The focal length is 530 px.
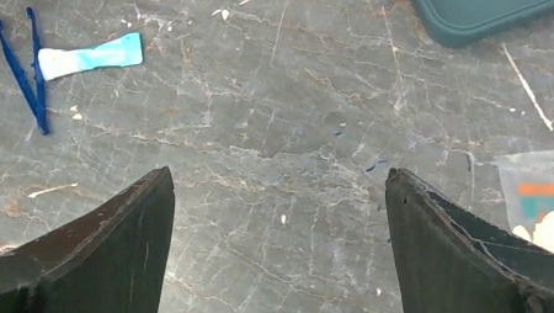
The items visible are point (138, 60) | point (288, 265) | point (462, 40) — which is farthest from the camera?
point (138, 60)

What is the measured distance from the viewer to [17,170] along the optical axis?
366mm

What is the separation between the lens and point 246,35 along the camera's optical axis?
38.5 centimetres

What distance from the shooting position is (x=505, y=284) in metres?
0.072

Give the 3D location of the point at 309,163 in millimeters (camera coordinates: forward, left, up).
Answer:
(353, -22, -4)

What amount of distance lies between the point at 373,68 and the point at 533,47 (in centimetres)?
11.4

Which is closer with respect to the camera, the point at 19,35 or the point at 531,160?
the point at 531,160

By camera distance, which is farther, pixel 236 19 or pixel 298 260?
pixel 236 19

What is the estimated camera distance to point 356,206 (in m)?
0.342

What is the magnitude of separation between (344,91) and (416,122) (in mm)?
53

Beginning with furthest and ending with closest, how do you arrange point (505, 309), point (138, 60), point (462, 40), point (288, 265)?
point (138, 60)
point (462, 40)
point (288, 265)
point (505, 309)

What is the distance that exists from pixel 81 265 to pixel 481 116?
1.054 ft

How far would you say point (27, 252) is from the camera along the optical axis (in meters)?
0.091

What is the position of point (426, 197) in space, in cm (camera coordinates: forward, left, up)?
(11.7, -3.3, -0.9)

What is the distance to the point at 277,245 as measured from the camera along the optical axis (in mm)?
338

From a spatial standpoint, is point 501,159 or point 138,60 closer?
point 501,159

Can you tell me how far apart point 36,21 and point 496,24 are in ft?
1.096

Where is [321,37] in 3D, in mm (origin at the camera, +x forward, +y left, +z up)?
(380, -33, 86)

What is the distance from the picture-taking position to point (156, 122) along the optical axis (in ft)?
1.212

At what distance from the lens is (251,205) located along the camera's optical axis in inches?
13.68

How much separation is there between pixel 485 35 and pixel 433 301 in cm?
30.0

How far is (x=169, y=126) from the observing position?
36.8 cm

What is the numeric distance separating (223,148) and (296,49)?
0.089m
